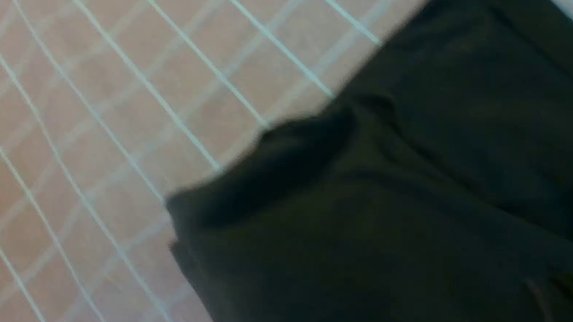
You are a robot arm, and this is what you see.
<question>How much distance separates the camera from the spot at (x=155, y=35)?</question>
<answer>Looks like 43.2 cm.</answer>
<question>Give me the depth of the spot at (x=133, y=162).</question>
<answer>Close to 41.9 cm.</answer>
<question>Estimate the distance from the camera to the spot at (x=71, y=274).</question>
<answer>About 42.3 cm.</answer>
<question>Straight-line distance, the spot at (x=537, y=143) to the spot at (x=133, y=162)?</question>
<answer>Looks like 24.1 cm.</answer>
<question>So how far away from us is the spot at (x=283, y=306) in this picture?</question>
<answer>Roughly 35.3 cm.</answer>
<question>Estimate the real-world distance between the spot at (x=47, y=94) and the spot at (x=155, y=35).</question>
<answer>About 9.2 cm apart.</answer>
